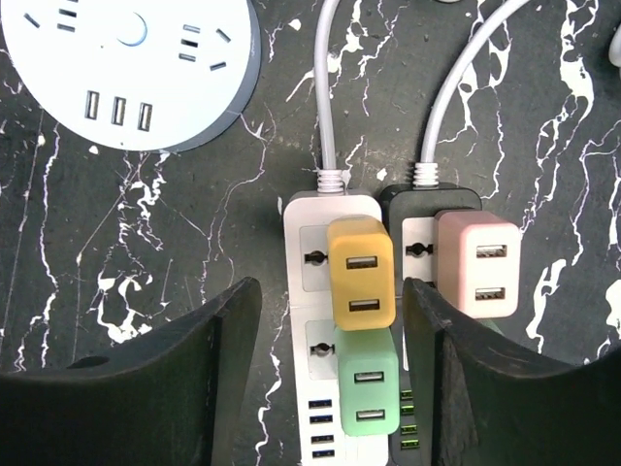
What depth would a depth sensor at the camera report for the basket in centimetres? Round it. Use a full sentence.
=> The camera can't see the basket from here.
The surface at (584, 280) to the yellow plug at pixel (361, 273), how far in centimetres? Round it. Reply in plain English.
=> Straight-line distance, the surface at (584, 280) to the yellow plug at pixel (361, 273): 17 cm.
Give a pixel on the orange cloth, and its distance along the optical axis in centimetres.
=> I don't see any orange cloth in this image.
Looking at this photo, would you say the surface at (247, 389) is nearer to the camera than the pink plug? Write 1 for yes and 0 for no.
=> 0
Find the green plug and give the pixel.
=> (367, 389)
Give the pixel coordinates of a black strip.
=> (429, 199)
